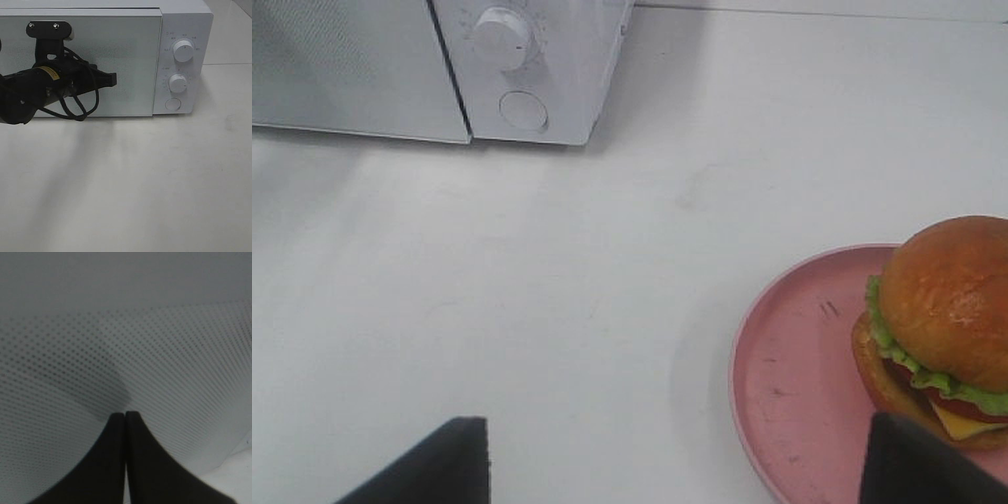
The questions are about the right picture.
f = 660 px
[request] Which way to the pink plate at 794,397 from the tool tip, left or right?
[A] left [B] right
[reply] [B]
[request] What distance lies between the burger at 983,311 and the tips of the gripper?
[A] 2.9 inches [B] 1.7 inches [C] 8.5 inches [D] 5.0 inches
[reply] [C]
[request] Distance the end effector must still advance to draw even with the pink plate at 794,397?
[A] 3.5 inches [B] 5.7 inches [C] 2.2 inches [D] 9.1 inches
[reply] [D]
